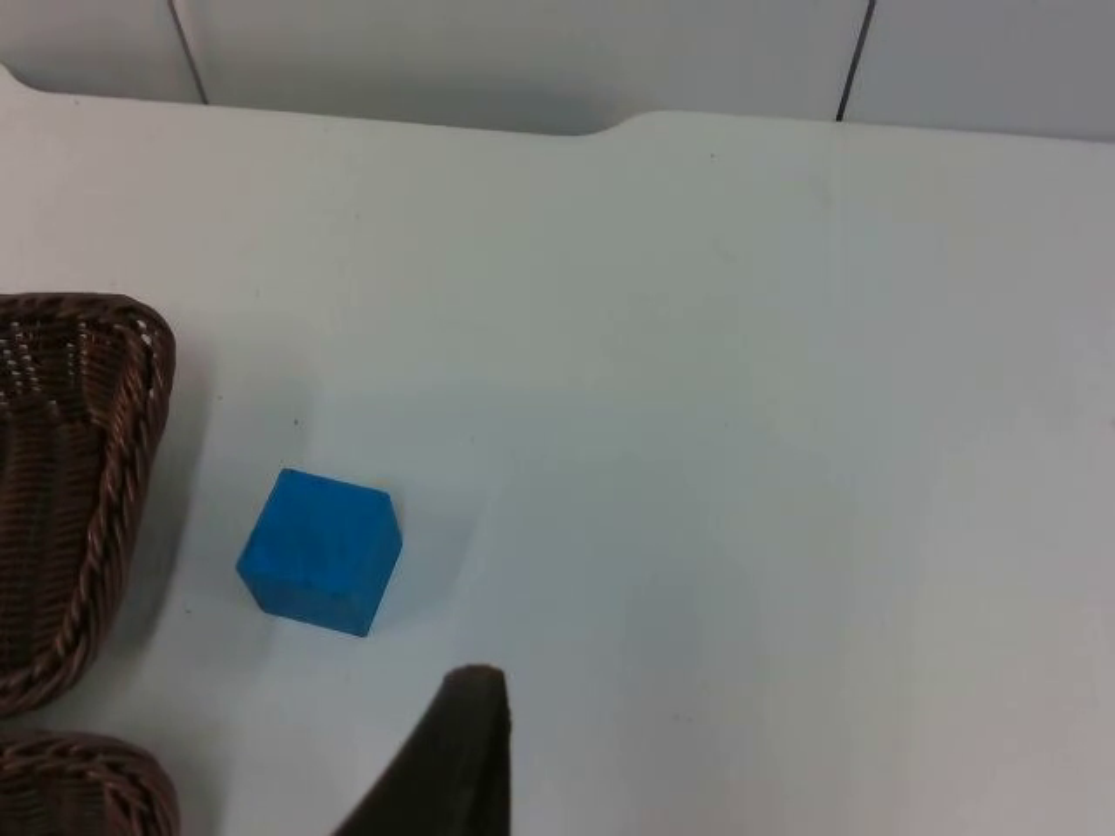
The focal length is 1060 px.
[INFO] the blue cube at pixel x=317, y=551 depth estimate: 17.1 inches.
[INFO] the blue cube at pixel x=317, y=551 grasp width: 2.6 inches.
